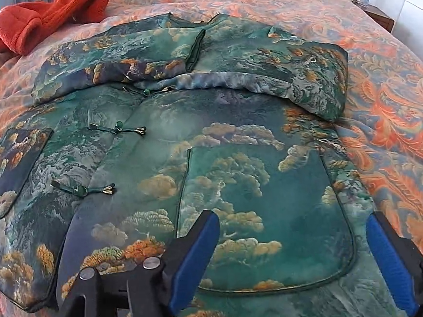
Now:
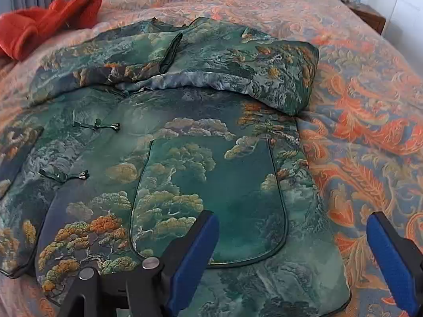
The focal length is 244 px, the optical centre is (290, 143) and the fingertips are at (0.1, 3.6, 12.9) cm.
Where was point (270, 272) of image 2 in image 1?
[348, 292]
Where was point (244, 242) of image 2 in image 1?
[315, 262]
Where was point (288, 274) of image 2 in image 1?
[365, 292]
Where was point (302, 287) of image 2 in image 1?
[380, 303]
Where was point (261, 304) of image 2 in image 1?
out of view
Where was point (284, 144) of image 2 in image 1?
[333, 153]
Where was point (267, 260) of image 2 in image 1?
[341, 279]
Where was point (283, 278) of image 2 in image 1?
[361, 296]
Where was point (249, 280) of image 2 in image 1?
[326, 303]
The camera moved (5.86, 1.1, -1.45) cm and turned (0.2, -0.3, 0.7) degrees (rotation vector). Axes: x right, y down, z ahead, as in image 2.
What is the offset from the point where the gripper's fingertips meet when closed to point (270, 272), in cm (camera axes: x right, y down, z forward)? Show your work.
In image 1: (348, 292)
Lens distortion: too large to triangulate
Depth by eye ≈ 16.6 cm
Right of the camera ≈ -1.5 cm
Down from the camera ≈ 9.8 cm
Offset = (right, down, depth) − fingertips = (-1.5, 9.8, 16.6) − (0.1, 3.6, 12.9) = (-1.6, 6.2, 3.7) cm
Would the fingertips close on that exact spot? no
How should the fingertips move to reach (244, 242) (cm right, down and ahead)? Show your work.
In image 1: (315, 262)
Lens distortion: too large to triangulate
Depth by eye ≈ 18.6 cm
Right of the camera ≈ -3.8 cm
Down from the camera ≈ 8.1 cm
Offset = (right, down, depth) − fingertips = (-3.8, 8.1, 18.6) − (0.1, 3.6, 12.9) = (-3.9, 4.5, 5.7) cm
Would the fingertips close on that exact spot? no
